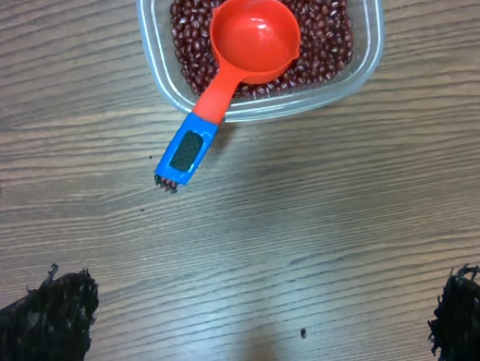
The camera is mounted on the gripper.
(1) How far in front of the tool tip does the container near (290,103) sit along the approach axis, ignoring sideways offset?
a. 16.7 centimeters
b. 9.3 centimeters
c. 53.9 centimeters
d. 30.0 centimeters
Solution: a
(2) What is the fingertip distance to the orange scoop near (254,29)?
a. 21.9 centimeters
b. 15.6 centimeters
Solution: a
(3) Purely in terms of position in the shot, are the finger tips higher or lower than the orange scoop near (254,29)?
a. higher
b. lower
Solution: b
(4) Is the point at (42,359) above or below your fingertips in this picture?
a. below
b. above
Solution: a
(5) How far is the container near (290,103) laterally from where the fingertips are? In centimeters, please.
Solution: 1.2 centimeters to the right
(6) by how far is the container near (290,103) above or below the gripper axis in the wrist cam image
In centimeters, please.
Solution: 0.7 centimeters up
